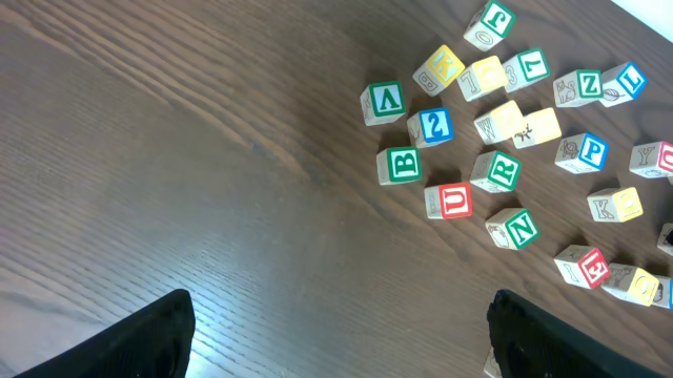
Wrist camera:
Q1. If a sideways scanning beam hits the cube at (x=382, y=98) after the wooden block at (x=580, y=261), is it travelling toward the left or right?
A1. left

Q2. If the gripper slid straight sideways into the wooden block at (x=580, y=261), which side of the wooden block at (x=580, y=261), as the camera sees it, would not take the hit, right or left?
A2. right

